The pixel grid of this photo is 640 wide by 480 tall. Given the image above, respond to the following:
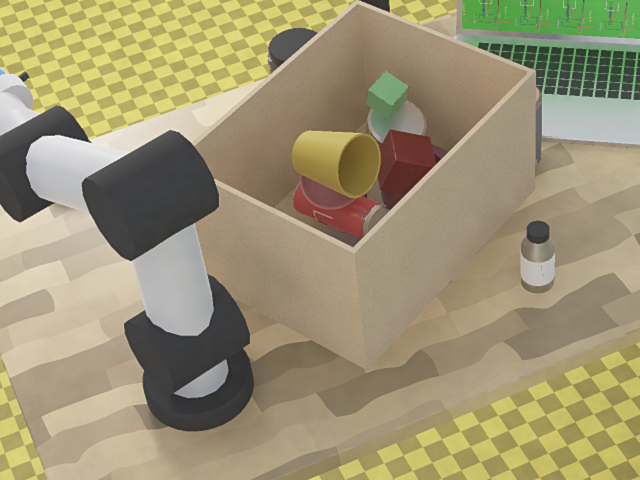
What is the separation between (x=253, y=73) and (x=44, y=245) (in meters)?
1.605

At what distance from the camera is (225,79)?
12.324ft

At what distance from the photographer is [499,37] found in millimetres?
2444

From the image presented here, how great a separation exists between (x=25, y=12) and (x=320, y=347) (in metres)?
2.242

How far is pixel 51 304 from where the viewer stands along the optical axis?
214.7 cm

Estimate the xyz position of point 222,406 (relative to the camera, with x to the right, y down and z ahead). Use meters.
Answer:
(-0.123, 0.209, 1.949)

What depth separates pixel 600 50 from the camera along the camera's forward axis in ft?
7.871

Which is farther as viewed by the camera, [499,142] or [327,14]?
[327,14]

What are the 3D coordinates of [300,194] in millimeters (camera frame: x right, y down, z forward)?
(-27, -62, 2120)

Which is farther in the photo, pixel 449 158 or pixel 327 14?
pixel 327 14

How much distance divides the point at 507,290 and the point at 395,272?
0.201 m

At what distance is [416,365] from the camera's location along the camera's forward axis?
2.010 metres

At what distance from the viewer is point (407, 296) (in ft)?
6.628

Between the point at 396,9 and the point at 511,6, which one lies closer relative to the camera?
the point at 511,6

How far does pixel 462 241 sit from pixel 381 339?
0.614 feet

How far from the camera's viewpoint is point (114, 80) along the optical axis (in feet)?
12.445

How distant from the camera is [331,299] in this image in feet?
6.422

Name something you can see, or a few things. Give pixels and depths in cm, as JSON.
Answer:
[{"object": "bottle", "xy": [537, 258], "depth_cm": 202.9}, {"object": "cup", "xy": [338, 160], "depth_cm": 197.3}]
